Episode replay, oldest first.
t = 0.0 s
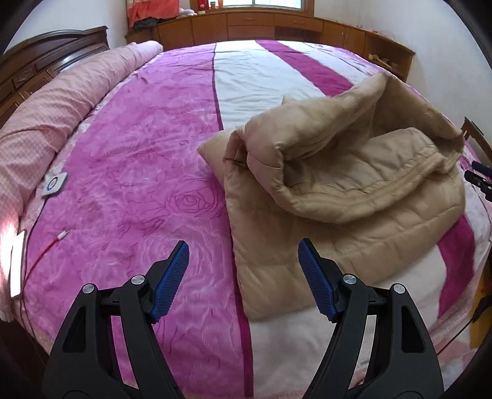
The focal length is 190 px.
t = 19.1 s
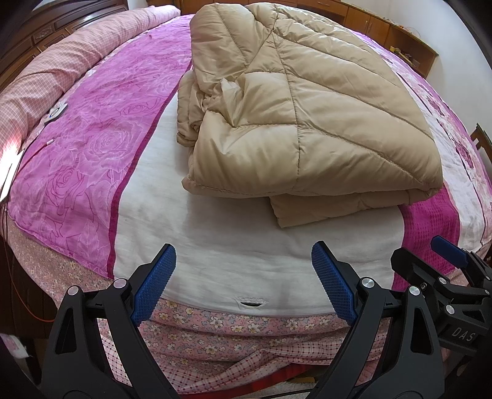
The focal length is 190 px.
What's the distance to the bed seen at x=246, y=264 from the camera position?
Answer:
15.0cm
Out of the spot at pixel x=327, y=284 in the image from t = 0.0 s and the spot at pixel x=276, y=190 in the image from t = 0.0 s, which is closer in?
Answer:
the spot at pixel x=327, y=284 in the image from t = 0.0 s
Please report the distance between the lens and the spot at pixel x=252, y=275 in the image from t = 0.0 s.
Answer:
15.1cm
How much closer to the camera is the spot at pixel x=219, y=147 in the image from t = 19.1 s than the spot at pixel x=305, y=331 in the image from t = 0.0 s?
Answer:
3.4cm
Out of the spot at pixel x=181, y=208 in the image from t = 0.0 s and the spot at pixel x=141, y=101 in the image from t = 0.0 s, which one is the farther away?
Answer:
the spot at pixel x=141, y=101 in the image from t = 0.0 s
